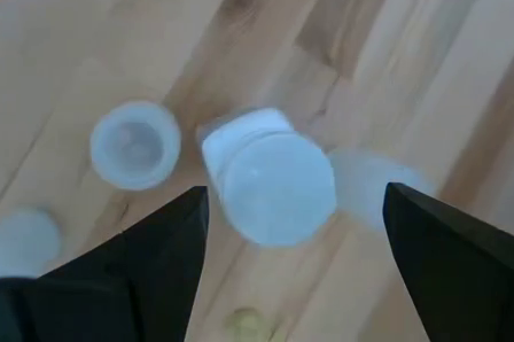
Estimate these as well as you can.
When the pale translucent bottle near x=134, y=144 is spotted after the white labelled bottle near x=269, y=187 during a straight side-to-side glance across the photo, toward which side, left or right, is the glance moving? Left
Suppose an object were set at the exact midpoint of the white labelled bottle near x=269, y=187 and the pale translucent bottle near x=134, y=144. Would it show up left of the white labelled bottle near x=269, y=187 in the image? Yes
